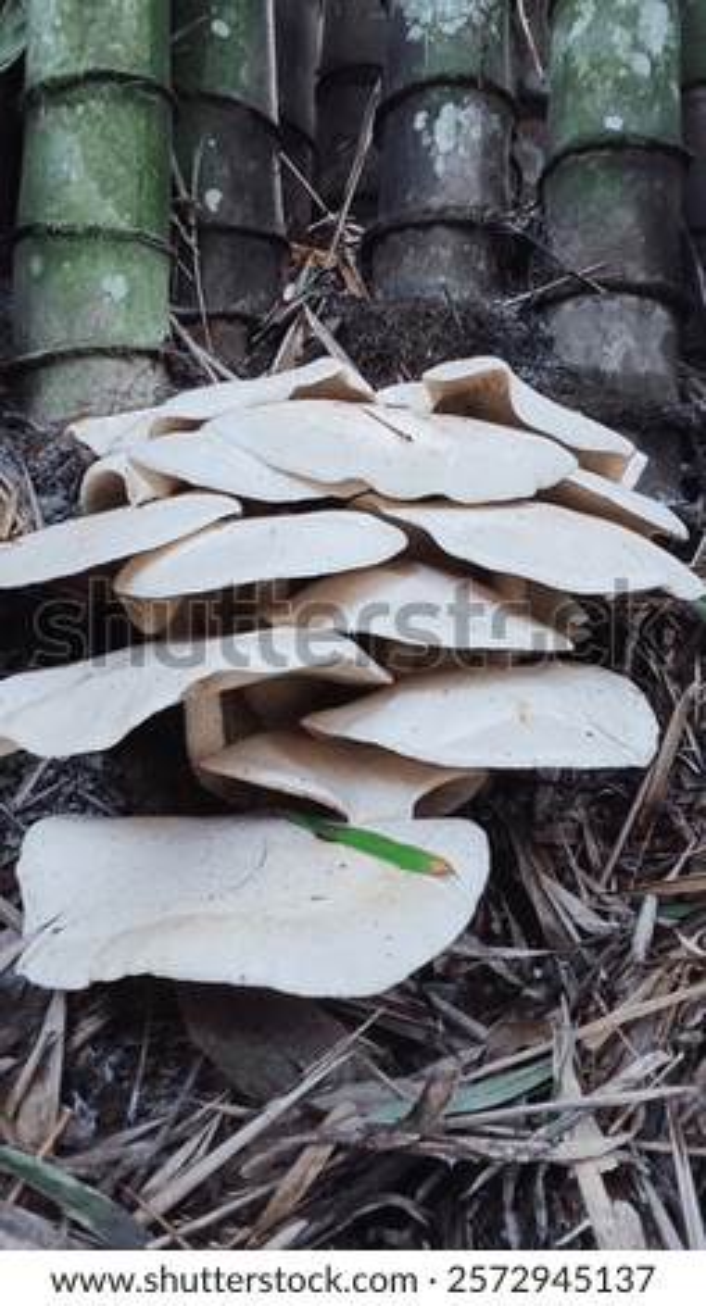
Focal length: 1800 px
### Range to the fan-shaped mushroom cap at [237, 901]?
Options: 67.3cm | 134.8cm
67.3cm

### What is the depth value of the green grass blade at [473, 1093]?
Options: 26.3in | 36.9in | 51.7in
26.3in

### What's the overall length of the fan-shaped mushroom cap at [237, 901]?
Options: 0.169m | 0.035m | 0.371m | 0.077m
0.169m

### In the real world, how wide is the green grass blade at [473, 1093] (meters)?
0.010m

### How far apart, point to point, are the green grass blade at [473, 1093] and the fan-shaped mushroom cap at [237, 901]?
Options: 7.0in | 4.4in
4.4in

